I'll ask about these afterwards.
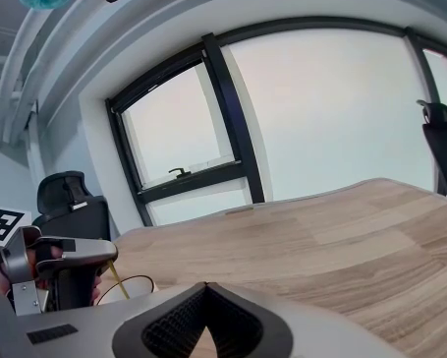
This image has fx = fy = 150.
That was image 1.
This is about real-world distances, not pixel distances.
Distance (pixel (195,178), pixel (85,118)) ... 88.0 centimeters
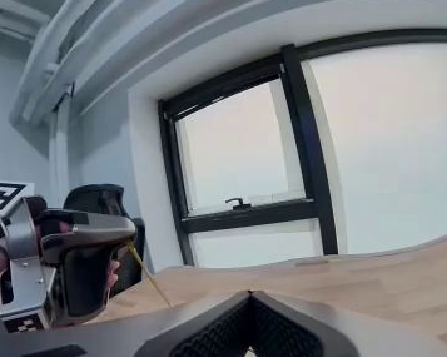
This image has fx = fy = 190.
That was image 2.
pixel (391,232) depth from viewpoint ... 70.6 centimeters
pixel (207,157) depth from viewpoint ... 120.1 centimeters
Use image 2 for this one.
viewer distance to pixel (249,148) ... 107.2 centimeters
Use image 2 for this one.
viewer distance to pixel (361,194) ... 79.2 centimeters
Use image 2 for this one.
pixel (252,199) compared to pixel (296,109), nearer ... pixel (296,109)
